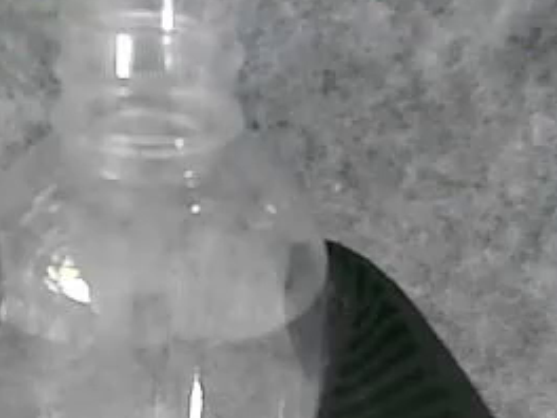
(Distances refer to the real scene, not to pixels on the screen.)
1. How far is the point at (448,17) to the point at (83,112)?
0.047 m
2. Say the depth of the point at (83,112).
0.115 m
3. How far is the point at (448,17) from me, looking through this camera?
0.121 m
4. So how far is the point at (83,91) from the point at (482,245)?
0.060 m
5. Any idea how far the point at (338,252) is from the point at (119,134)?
0.034 m
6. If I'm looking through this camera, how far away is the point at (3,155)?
0.121 m
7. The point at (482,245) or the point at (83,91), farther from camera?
the point at (482,245)
